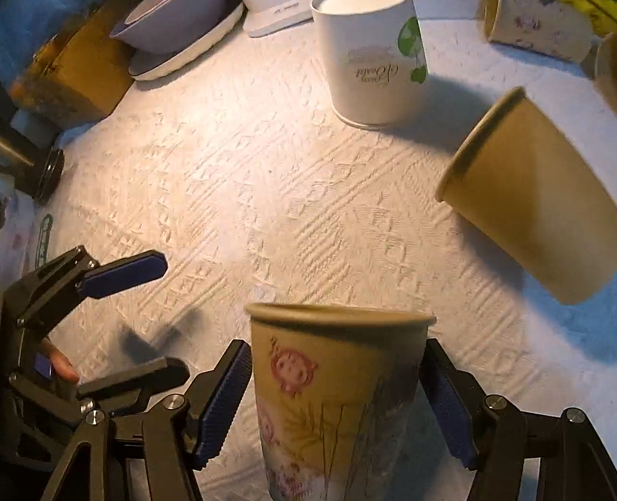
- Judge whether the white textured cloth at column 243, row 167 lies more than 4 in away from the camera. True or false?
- true
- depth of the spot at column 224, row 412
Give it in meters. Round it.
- 0.08 m
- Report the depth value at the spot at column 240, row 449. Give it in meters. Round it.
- 0.14 m
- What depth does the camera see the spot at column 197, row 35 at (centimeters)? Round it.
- 26 cm
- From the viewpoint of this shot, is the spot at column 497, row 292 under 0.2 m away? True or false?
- true
